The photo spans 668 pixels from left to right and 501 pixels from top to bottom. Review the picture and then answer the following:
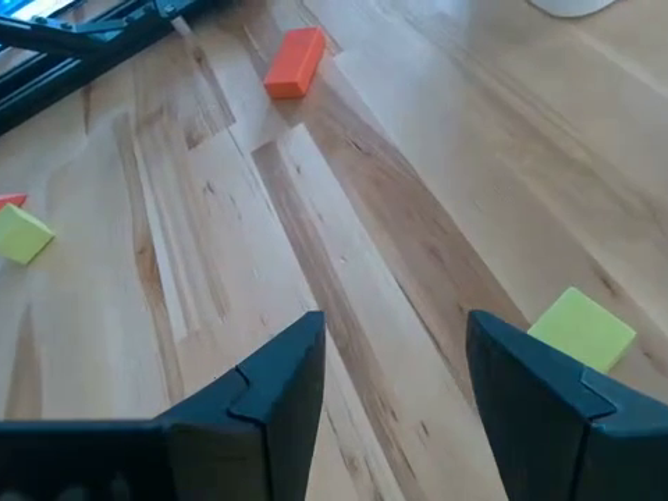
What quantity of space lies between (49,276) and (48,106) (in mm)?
230

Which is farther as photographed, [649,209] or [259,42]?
[259,42]

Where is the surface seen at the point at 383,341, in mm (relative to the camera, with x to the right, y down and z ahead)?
(26, 47, 230)

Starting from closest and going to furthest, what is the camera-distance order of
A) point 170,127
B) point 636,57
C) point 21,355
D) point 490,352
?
point 490,352 → point 636,57 → point 21,355 → point 170,127

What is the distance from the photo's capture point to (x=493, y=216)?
242 millimetres

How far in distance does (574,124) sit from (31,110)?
1.657 feet

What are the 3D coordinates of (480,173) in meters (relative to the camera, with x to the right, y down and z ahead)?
(0.085, -0.045, 0.258)

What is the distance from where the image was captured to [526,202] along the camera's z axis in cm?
23.8

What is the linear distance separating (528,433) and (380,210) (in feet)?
0.665

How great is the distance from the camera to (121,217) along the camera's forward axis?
1.148 ft

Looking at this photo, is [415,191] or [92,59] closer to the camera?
[415,191]

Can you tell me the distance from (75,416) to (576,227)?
302mm

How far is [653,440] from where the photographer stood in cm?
4.7

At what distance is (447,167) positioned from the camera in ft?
0.879

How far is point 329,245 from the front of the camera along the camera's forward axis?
27.1 centimetres

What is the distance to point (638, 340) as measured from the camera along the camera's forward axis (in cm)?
18.9

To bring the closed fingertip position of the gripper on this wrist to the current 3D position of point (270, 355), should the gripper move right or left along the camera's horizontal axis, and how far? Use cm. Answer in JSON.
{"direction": "left", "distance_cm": 2.7}

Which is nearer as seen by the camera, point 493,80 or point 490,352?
point 490,352

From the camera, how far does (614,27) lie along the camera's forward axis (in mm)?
275

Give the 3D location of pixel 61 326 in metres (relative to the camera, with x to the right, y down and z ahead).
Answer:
(-0.185, 0.052, 0.315)

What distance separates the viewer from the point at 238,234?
0.300 metres

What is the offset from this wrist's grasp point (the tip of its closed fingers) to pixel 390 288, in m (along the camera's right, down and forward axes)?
(0.014, 0.002, 0.134)

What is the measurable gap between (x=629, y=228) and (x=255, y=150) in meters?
0.244

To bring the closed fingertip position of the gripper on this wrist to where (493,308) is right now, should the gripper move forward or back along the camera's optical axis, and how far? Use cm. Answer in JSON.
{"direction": "forward", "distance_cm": 11.0}

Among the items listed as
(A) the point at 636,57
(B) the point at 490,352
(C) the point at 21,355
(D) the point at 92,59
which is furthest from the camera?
(D) the point at 92,59

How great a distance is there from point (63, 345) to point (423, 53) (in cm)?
31.9

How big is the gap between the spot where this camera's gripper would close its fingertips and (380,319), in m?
0.129
